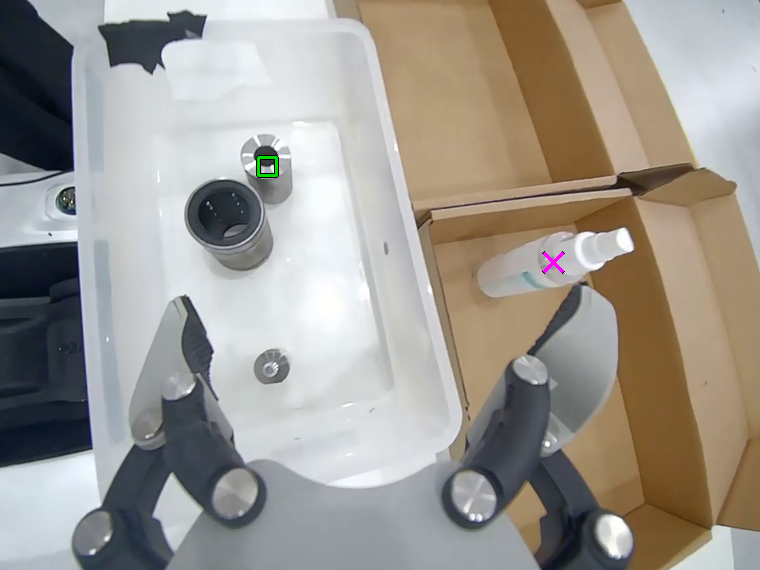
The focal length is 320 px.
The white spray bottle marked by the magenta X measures 4 centimeters across.
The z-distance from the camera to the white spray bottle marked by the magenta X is 22 centimeters.
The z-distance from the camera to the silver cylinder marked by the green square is 24 centimeters.
